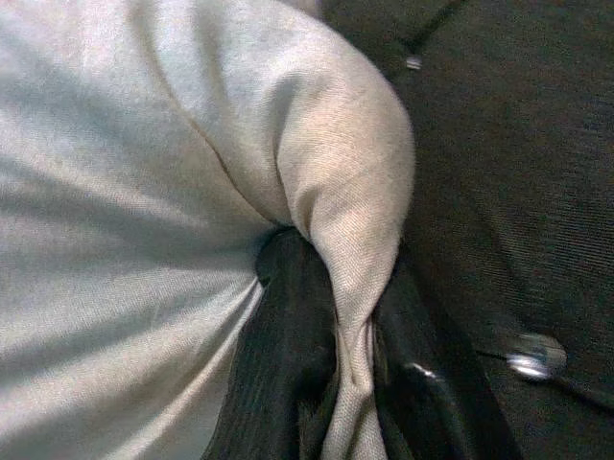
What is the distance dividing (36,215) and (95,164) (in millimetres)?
15

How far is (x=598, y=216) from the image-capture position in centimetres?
14.2

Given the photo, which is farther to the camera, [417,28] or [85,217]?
[417,28]

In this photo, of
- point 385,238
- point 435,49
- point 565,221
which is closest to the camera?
point 385,238

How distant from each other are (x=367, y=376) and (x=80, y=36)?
0.262 ft

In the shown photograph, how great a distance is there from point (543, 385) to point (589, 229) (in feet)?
0.198

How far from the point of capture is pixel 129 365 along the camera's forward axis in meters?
0.083

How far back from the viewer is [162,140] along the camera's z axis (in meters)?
0.075

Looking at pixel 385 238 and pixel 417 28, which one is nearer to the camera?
pixel 385 238

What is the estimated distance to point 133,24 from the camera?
0.073 metres

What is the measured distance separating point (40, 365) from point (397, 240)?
0.076 m

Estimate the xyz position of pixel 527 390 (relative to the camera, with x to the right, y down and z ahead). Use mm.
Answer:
(85, 64, 150)

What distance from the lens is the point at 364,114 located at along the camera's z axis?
6.9 cm

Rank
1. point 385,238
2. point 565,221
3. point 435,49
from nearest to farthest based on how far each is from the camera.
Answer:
1. point 385,238
2. point 565,221
3. point 435,49

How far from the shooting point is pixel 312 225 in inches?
2.88

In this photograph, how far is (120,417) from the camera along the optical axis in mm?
84

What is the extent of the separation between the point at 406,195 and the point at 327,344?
3.0cm

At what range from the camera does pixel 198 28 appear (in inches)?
2.86

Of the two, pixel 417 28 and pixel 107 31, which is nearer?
pixel 107 31

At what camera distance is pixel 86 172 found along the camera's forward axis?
75mm

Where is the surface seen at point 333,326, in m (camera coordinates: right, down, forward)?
(0.004, 0.017, 0.065)

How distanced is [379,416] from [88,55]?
0.270 ft

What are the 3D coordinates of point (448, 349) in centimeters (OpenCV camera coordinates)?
(2.2, 2.0, 6.1)
